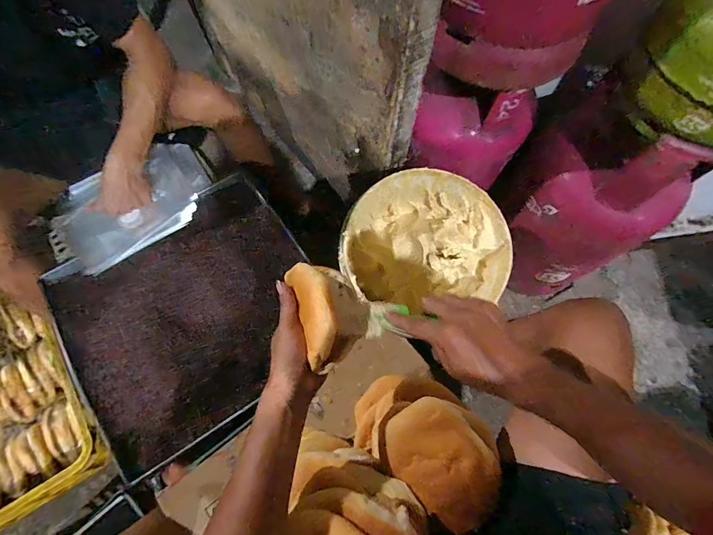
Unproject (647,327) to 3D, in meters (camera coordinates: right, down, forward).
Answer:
(0.835, 0.172, 1.063)

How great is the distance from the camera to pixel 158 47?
721 mm

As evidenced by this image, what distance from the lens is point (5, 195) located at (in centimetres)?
73.5

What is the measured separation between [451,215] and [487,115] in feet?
0.685

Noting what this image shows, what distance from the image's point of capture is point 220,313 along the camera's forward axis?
699mm

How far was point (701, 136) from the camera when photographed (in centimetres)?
49.3

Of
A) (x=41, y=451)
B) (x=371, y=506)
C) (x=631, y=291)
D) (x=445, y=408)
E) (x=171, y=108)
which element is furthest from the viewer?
(x=631, y=291)

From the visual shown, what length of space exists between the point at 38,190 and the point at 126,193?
0.892 feet

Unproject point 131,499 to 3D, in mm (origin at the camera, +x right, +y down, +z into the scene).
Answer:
(-480, 496, 792)

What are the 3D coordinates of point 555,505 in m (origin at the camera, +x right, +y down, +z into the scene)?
(0.249, 0.298, 0.464)

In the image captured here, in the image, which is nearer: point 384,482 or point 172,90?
point 384,482

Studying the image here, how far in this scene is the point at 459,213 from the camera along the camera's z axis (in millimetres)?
798

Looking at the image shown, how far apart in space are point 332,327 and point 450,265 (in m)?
0.413

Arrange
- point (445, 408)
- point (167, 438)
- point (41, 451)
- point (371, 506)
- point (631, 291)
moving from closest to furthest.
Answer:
1. point (371, 506)
2. point (445, 408)
3. point (167, 438)
4. point (41, 451)
5. point (631, 291)

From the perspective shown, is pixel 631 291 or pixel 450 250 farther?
pixel 631 291

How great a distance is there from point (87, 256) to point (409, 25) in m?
0.732

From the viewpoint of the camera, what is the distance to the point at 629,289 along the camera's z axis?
1.064 metres

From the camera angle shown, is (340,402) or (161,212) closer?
(340,402)

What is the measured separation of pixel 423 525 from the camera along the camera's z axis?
1.438 ft

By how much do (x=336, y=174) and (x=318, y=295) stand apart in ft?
2.101

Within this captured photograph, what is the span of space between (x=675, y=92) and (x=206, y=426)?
0.861 meters

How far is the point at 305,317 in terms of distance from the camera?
0.433m

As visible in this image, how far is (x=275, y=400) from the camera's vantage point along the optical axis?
40.1 cm
